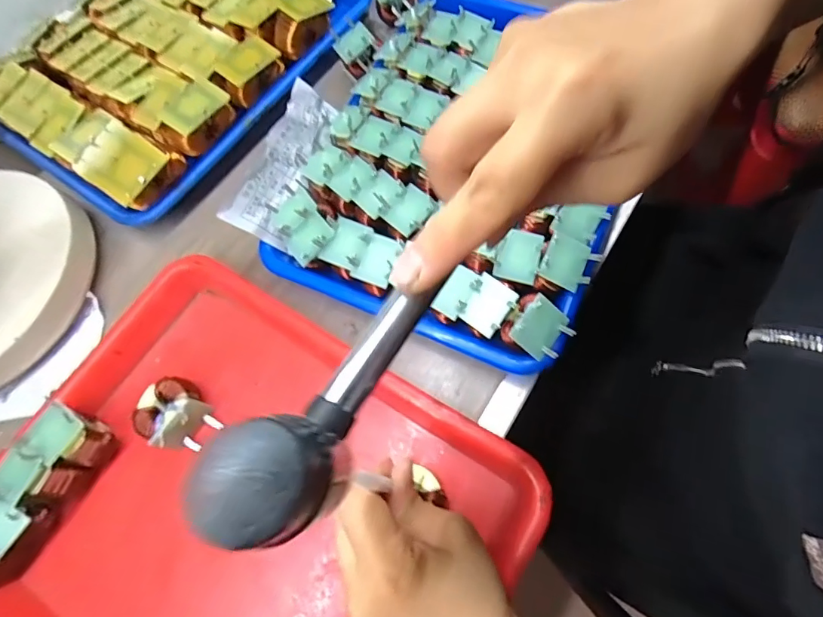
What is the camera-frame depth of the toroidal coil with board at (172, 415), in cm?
33.0
